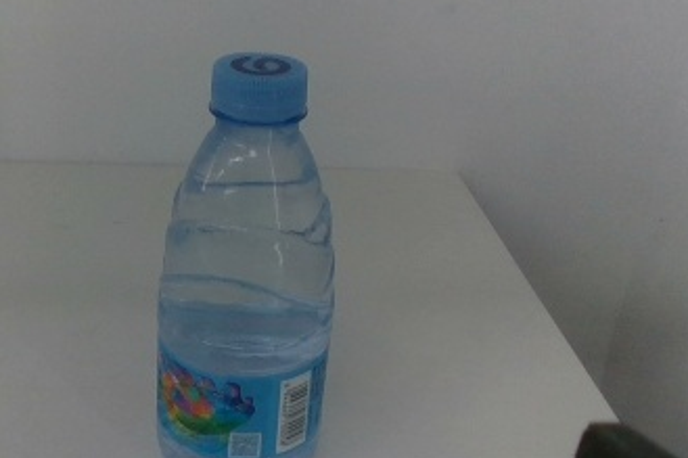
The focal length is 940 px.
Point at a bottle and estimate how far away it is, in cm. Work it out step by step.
Position in the image: (245, 277)
Edges: (164, 273), (331, 278)
Size in the image = √((331 − 164)² + (278 − 273)²) = 167 px
True size ≈ 6.0 cm
Depth = focal length × true size ÷ size in the image = 940 × 6.0 ÷ 167 = 33.8 cm
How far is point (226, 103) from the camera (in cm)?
29.9
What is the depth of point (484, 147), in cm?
64.2
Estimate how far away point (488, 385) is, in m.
0.443
